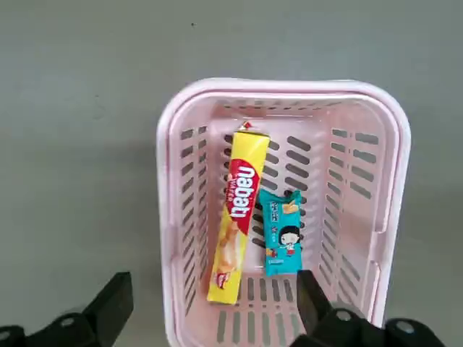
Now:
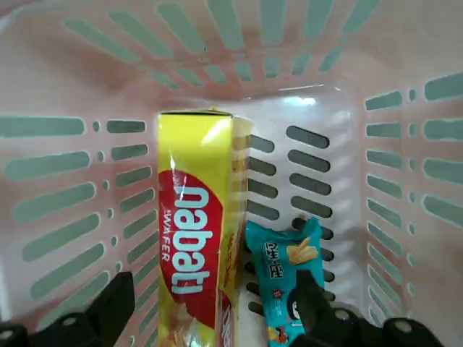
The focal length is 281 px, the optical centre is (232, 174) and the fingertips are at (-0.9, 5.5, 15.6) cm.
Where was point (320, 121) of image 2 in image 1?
[307, 136]
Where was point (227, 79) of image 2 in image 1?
[260, 108]
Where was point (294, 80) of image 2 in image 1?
[296, 112]
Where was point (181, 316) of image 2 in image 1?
[234, 228]
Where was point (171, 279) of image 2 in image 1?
[231, 210]
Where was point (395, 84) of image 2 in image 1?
[345, 127]
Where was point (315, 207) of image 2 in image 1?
[298, 184]
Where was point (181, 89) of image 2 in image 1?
[231, 109]
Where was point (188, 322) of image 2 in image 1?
[236, 231]
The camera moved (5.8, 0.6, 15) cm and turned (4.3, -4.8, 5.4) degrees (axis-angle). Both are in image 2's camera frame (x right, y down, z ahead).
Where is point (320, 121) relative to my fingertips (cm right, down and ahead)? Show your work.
Match in image 1: (307, 136)
Lens distortion: small
With the camera's turn undone = (307, 136) rotated by (-4.3, 4.8, -5.4) degrees = (329, 148)
Shift in y = 148 - 121 = 27 px
Pixels from centre = 148 - 174 = -26 px
Depth = (focal length × move down - pixels from centre × move ahead) / shift = (281 × 0.6 - (-26) × 15) / 27 = (168.6 - (-390)) / 27 = 558.6 / 27 = 20.7 cm
Right of the camera = (x - centre x) × depth / focal length = (320 - 232) × 20.7 / 281 = 6.5 cm
Down from the camera = (y - centre y) × depth / focal length = (121 - 174) × 20.7 / 281 = -3.9 cm
From the fingertips = (right, down, depth) - fingertips = (6.5, -3.9, 20.7) - (-0.9, 5.5, 15.6) = (7.4, -9.4, 5.1) cm
Would the fingertips close on that exact spot? no
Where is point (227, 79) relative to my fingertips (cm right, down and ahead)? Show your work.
Match in image 1: (260, 108)
Lens distortion: small
With the camera's turn undone = (260, 108) rotated by (-4.3, 4.8, -5.4) degrees = (278, 126)
Shift in x = 278 - 227 = 51 px
Pixels from centre = 278 - 232 = 46 px
Depth = (focal length × move right - pixels from centre × move ahead) / shift = (281 × 5.8 - 46 × 15) / 51 = (1629.8 - 690) / 51 = 939.8 / 51 = 18.4 cm
Right of the camera = (x - centre x) × depth / focal length = (227 - 232) × 18.4 / 281 = -0.3 cm
Down from the camera = (y - centre y) × depth / focal length = (79 - 174) × 18.4 / 281 = -6.2 cm
From the fingertips = (right, down, depth) - fingertips = (-0.3, -6.2, 18.4) - (-0.9, 5.5, 15.6) = (0.6, -11.7, 2.8) cm
Would the fingertips close on that exact spot? no
